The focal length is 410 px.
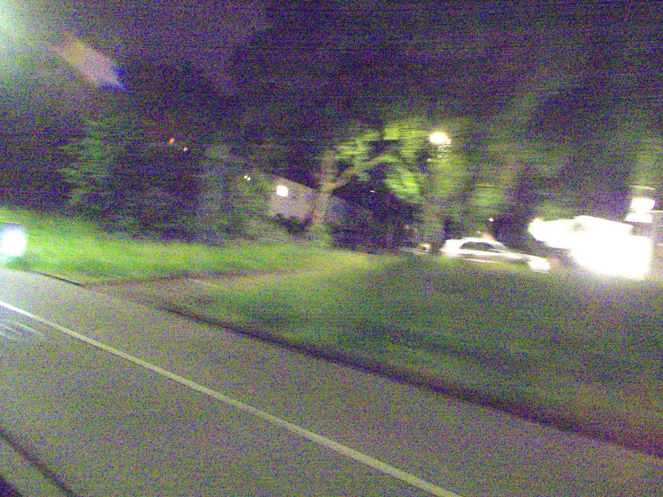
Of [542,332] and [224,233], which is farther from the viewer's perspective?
[224,233]

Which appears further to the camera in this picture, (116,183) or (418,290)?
(116,183)

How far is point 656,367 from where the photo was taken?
4.64 metres

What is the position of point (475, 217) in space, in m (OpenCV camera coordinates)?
(4.88, -1.02, 13.65)

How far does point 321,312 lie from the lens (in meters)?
6.69

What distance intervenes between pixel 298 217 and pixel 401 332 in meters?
39.4

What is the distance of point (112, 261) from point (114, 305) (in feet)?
12.6

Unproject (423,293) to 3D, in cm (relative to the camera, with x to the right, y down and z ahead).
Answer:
(166, 78, 725)

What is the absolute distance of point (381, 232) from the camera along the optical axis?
3781cm

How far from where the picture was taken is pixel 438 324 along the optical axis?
612 centimetres

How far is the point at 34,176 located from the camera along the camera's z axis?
90.2 ft

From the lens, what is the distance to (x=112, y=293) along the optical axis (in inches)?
336

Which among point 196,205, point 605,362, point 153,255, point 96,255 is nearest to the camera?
point 605,362

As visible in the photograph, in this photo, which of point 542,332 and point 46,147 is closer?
point 542,332

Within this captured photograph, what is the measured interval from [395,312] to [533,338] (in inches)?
86.1

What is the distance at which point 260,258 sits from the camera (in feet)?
48.6

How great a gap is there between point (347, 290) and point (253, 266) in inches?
248

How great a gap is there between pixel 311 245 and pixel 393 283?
9.38 m

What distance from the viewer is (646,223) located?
16081mm

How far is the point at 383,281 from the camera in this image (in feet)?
28.0

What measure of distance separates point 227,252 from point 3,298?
808 centimetres

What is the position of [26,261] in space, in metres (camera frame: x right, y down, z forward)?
(-7.67, 0.32, 10.74)

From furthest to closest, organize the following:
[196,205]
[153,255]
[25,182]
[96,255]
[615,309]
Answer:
[25,182] → [196,205] → [153,255] → [96,255] → [615,309]
